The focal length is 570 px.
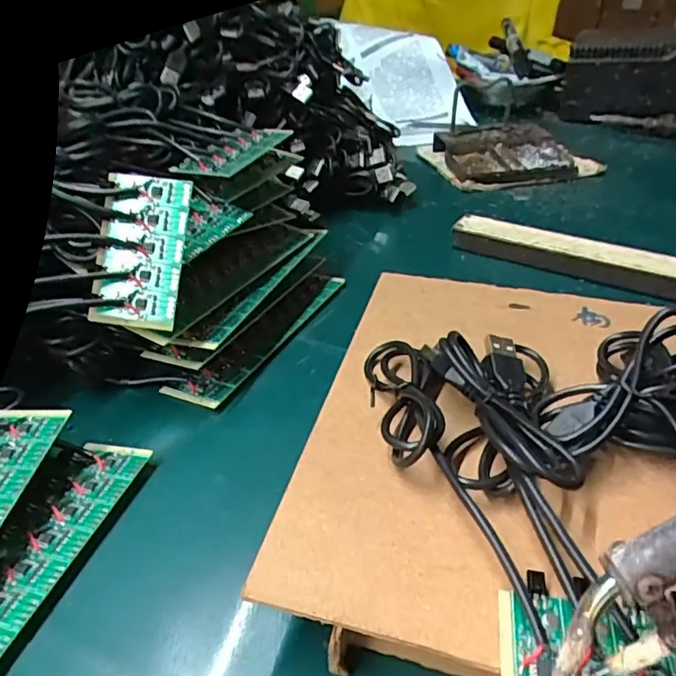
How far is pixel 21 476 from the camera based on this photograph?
0.225m

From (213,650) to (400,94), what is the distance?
693 mm

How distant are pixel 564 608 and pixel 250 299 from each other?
0.697 ft

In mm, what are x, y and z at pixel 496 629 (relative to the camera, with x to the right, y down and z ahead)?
(45, 83, 162)

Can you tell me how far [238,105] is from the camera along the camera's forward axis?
445mm

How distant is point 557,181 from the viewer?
0.531 m

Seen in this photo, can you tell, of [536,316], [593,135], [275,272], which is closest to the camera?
[536,316]

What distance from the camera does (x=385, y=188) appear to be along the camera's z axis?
47.8 cm

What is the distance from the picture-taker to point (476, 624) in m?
0.164

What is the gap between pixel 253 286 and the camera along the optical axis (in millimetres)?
325

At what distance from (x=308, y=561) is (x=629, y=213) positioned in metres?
0.430

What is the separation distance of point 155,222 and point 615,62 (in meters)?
0.590

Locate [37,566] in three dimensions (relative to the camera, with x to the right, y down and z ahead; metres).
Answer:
(-0.112, 0.085, 0.212)

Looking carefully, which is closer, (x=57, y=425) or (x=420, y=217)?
(x=57, y=425)

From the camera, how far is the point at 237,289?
0.321 m

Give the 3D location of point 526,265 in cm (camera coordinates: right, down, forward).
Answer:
(13.6, -5.2, 40.7)

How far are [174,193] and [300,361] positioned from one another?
0.112 meters

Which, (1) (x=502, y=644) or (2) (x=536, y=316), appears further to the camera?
(2) (x=536, y=316)

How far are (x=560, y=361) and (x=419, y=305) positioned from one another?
0.079 metres

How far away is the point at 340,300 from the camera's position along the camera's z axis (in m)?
0.377

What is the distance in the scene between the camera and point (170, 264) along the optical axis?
26.7cm

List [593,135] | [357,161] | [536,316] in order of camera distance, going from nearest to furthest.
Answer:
[536,316]
[357,161]
[593,135]

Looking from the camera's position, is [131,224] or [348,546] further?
[131,224]
